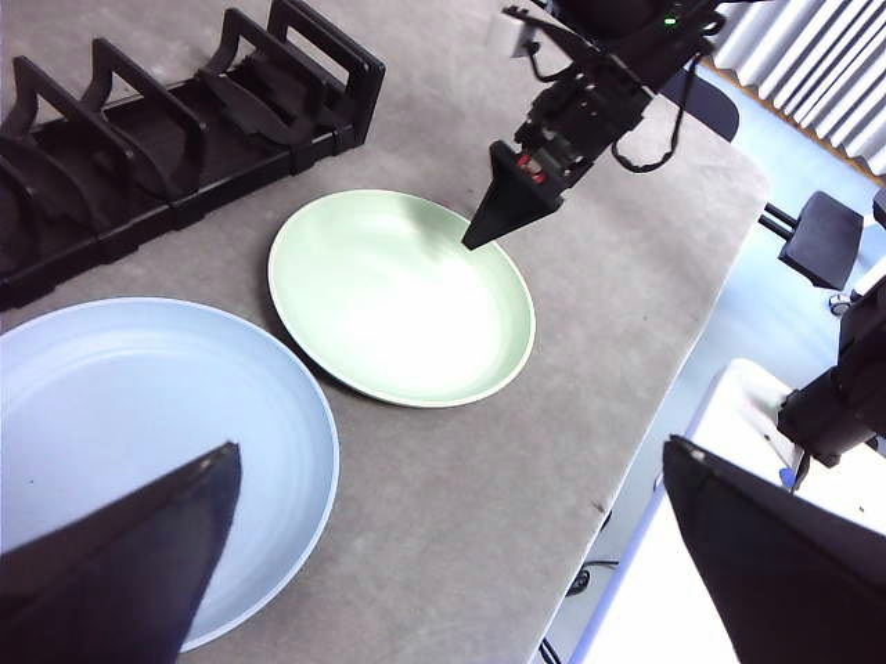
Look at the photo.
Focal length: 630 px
Should the jaws be shifted right to match up with the blue plate at pixel column 121, row 388?
no
Is the blue plate at pixel column 121, row 388 still farther away than 17 cm along the line the tool tip is pointing?
yes
Which way, and how far, should the hand shift sideways to be centered on the green plate at pixel column 417, row 318, in cm? Just the number. Use signs: + is left.
+2.7
